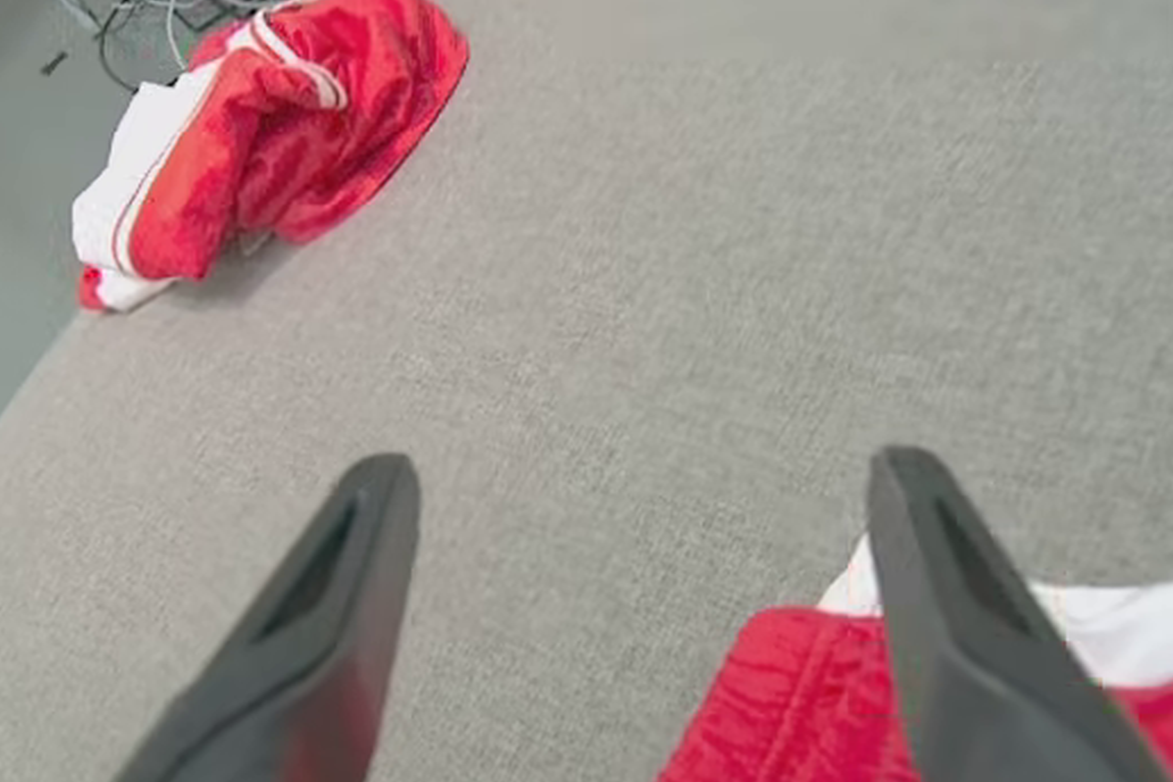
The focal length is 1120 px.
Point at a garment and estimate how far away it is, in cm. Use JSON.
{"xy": [260, 144], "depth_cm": 41.6}
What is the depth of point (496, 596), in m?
0.284
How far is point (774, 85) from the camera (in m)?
0.354
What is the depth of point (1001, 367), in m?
0.249
